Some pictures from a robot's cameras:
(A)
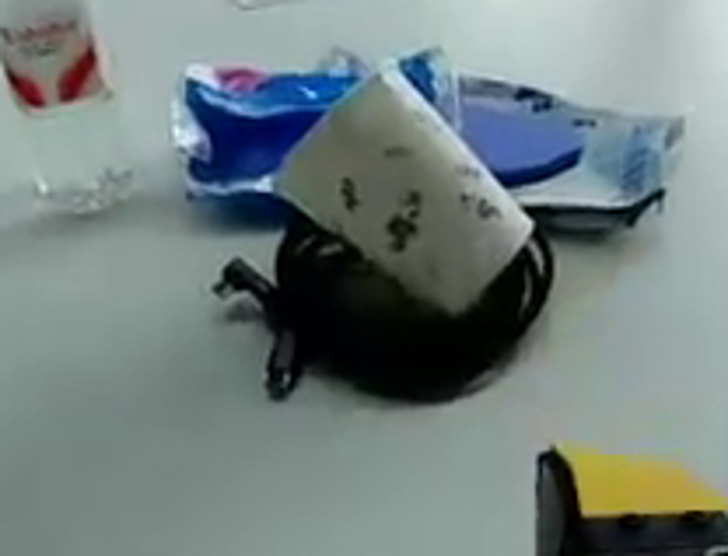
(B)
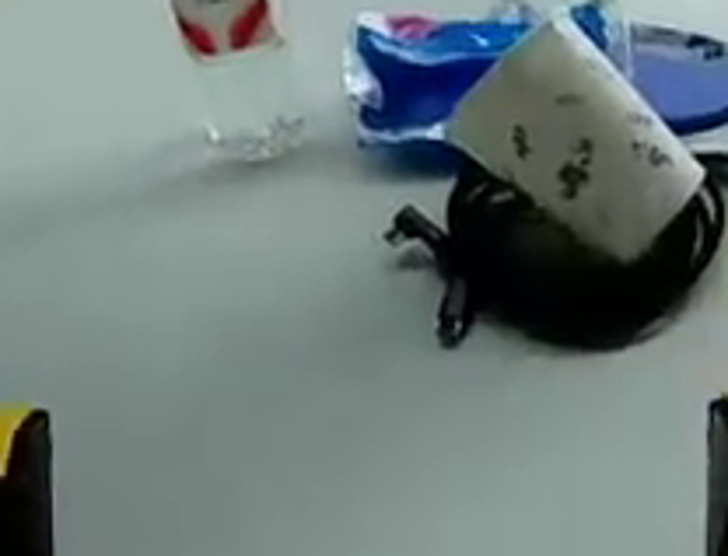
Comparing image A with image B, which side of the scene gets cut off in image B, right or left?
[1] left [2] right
[2] right

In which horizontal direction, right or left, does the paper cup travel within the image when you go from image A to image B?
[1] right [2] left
[1] right

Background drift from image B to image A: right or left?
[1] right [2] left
[2] left

